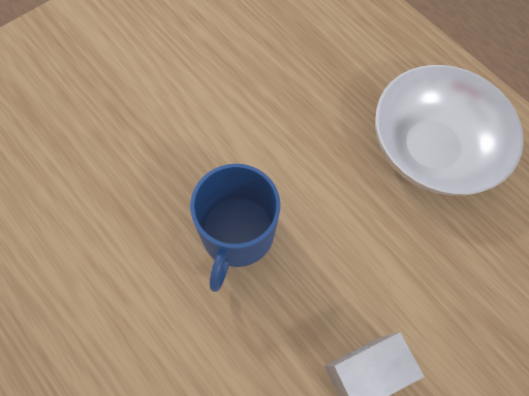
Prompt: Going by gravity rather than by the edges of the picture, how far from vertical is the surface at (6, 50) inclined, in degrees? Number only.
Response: 90

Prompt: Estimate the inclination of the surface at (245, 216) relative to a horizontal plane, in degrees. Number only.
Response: 0

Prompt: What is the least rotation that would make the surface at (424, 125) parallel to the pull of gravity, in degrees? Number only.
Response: 89

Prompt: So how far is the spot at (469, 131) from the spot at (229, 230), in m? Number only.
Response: 0.347

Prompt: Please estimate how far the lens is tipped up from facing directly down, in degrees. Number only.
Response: 21

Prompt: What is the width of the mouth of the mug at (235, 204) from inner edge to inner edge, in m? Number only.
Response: 0.084

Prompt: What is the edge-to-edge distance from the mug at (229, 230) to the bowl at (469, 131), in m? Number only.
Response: 0.149

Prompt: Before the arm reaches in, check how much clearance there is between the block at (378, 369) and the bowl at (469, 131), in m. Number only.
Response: 0.171

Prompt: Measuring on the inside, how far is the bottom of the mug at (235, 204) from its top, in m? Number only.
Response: 0.089

